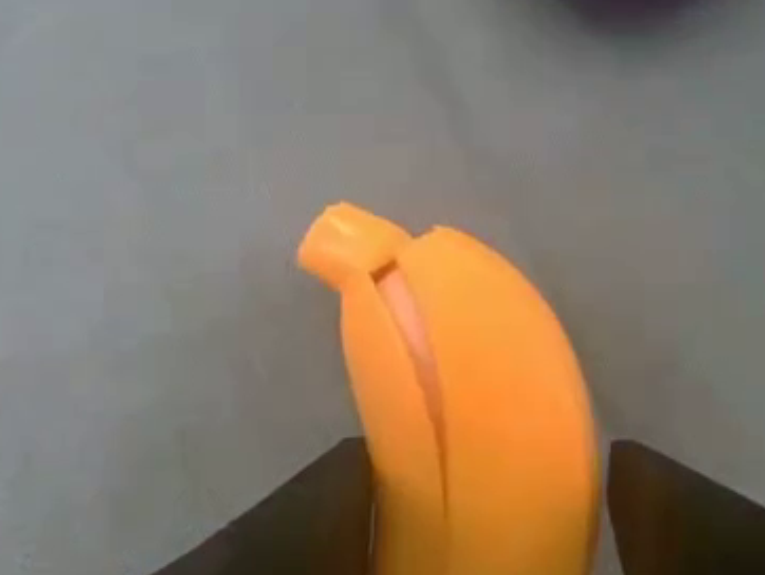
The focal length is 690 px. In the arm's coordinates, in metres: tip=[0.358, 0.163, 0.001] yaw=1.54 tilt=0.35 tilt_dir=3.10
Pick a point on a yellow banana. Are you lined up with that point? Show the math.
Yellow banana: at (463, 444)
Going straight down, the gripper lands at: (505, 472)
Offset right in the picture ≈ -0.007 m
Offset up in the picture ≈ 0.006 m
Picture right, in the arm's axes = (cos(yaw), sin(yaw)) = (cos(1.54), sin(1.54)) = (0.031, 1.000)
Picture up, in the arm's axes = (-sin(yaw), cos(yaw)) = (-1.000, 0.031)
Move = offset right · picture right + offset up · picture up = -0.007 · (0.031, 1.000) + 0.006 · (-1.000, 0.031) = (-0.006, -0.007) m
Goal = tip + move = (0.358, 0.163) + (-0.006, -0.007) = (0.352, 0.156) m
Distance to move = √((-0.006)² + (-0.007)²) = 0.009 m
Lined up (within 0.02 m)? 0.009 < 0.02, so yes
